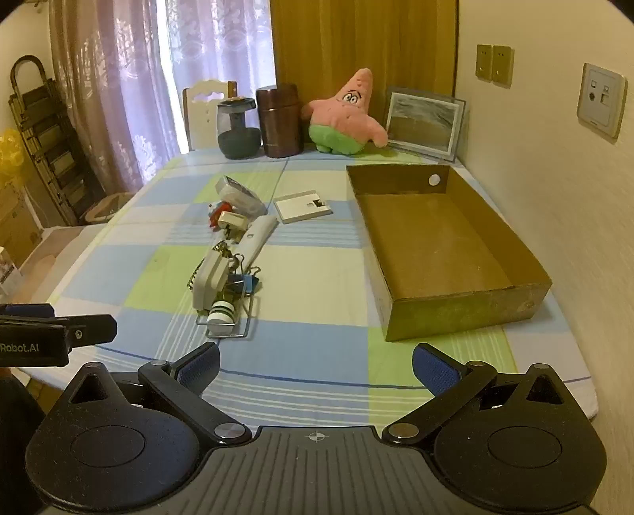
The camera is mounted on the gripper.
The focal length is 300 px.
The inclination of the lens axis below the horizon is 40 degrees.
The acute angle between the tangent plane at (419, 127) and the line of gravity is 14 degrees.
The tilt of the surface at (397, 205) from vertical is 89 degrees.
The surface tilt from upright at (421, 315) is 1 degree.
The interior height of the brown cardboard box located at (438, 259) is 64 millimetres.
